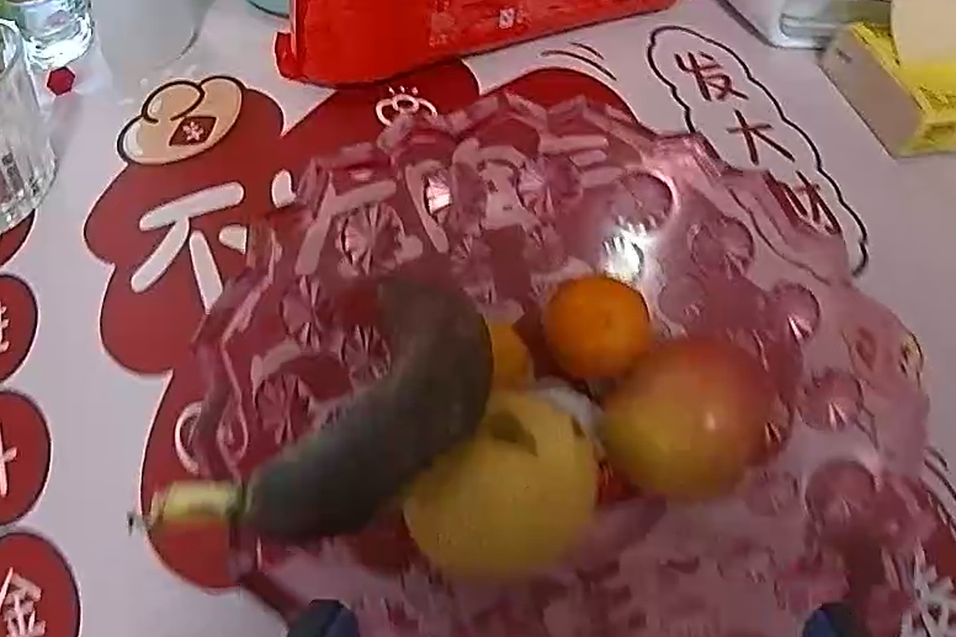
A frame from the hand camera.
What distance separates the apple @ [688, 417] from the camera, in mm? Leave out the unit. 274
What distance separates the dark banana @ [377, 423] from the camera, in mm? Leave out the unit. 211
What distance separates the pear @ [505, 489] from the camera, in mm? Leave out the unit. 238
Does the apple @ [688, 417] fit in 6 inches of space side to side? yes
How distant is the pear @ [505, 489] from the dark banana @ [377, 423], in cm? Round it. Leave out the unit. 5
